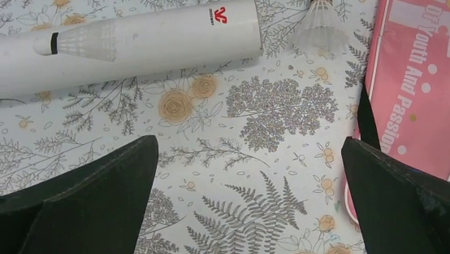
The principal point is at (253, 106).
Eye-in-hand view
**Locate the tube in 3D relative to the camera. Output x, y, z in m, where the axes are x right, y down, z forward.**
(-0.092, -0.069, 0.321)

